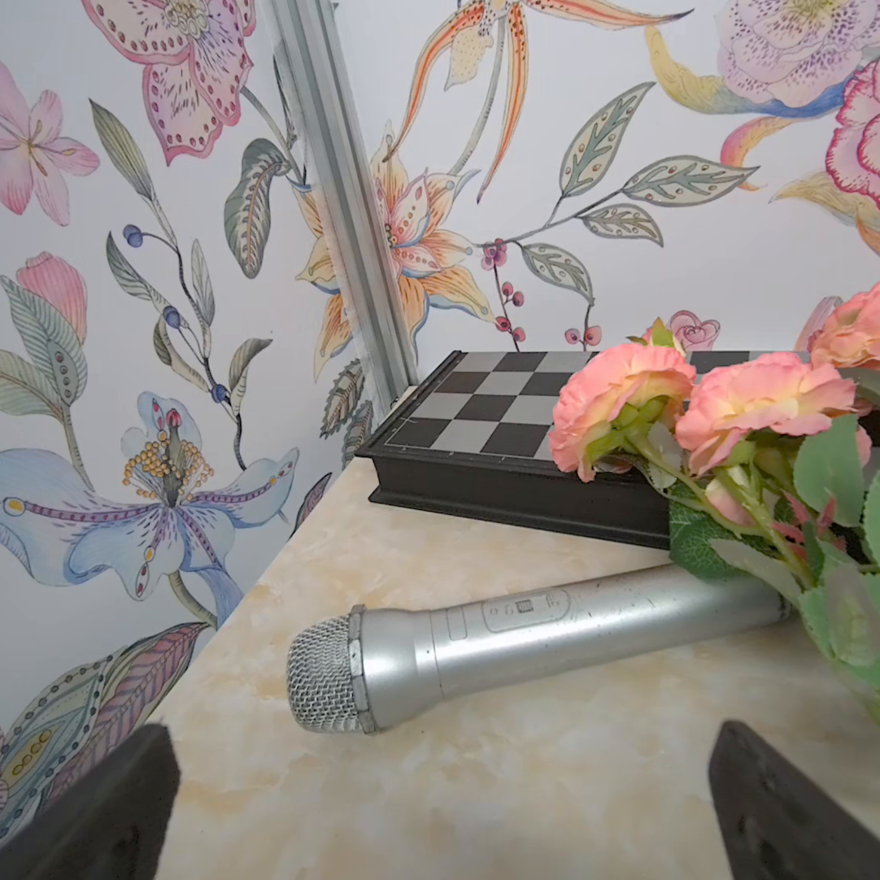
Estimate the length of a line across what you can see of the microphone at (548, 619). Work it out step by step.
True size ~ 17.8 cm
Edges: (287, 691), (697, 579)
Size in pixels = sqrt((697 - 287)**2 + (691 - 579)**2) = 425 px
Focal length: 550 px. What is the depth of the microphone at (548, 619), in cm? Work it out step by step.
Distance = focal length * true size / size in pixels = 550 * 17.8 / 425 = 23.0 cm
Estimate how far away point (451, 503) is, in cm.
35.5
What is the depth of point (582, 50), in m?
0.396
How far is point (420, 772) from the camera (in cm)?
22.1
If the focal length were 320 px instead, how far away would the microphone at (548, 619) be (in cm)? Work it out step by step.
Distance = focal length * true size / size in pixels = 320 * 17.8 / 425 = 13.4 cm
